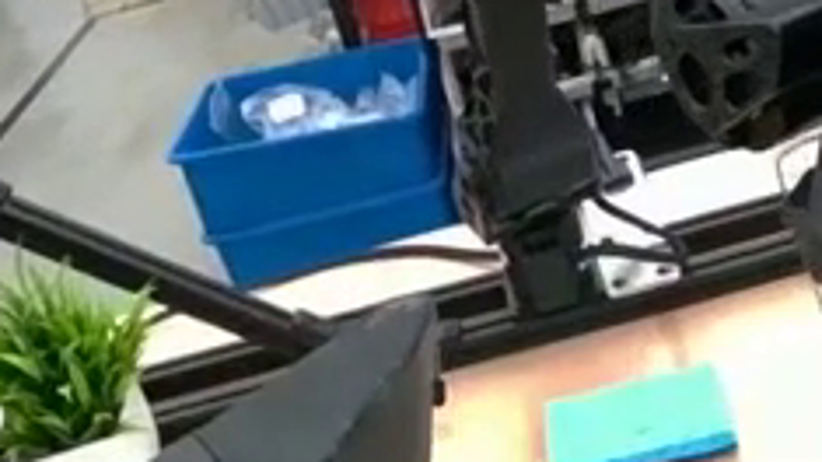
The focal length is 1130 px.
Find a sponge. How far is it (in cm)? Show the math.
Location: (631, 428)
Endpoints: (546, 449), (726, 404)
Size in the image = √((726 - 546)² + (449 - 404)²) = 186 px
Real size ≈ 10.4 cm
Distance = focal length × real size / size in the image = 1130 × 10.4 / 186 = 63.2 cm
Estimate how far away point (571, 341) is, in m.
0.74
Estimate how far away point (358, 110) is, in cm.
256.8
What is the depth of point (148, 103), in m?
3.77
